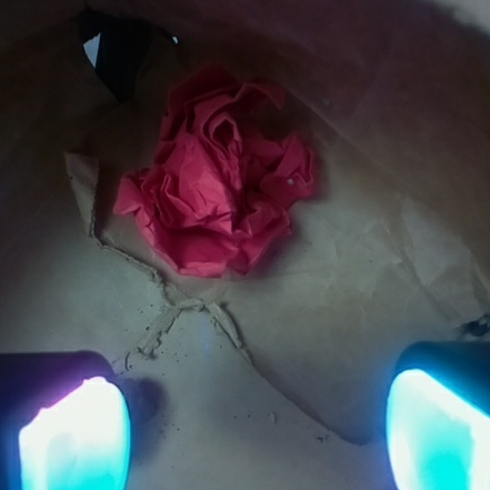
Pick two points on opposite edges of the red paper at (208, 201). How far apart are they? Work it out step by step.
Real size: about 5.7 cm
Endpoints: (173, 266), (273, 85)
Apparent size = sqrt((273 - 173)^2 + (266 - 85)^2) = 207 px
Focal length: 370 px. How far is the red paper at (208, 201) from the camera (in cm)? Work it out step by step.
Depth = focal length * real size / apparent size = 370 * 5.7 / 207 = 10.2 cm
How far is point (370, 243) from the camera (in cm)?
13.6
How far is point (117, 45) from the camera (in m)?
0.134
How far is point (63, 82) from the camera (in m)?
0.135
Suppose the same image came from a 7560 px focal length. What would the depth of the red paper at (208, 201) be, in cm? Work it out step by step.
Depth = focal length * real size / apparent size = 7560 * 5.7 / 207 = 208.2 cm
